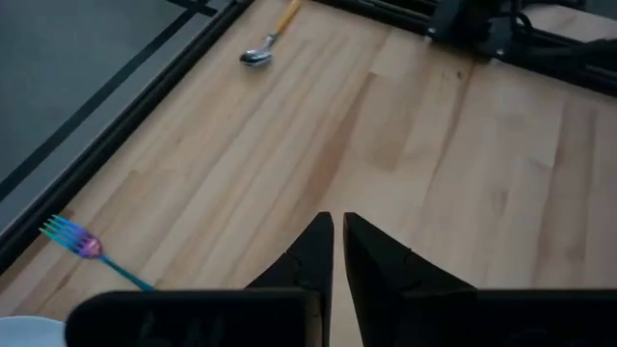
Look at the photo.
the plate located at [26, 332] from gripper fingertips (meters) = 0.358
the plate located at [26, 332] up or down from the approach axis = down
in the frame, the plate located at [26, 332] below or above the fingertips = below
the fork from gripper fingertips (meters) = 0.377
